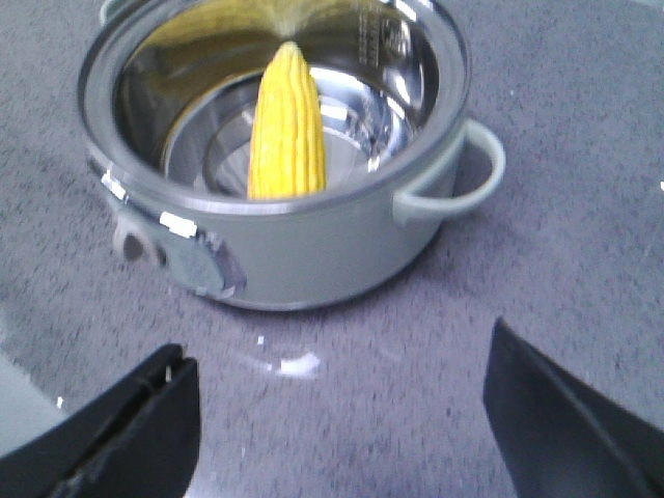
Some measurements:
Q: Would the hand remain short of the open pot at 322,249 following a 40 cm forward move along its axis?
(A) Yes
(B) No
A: (B)
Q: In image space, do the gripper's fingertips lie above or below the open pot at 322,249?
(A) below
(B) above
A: (A)
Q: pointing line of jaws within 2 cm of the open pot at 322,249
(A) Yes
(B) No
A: (B)
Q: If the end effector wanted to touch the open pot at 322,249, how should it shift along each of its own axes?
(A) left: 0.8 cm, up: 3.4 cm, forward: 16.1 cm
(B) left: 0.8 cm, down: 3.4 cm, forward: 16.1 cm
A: (B)
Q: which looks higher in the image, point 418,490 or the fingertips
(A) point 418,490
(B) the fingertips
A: (B)
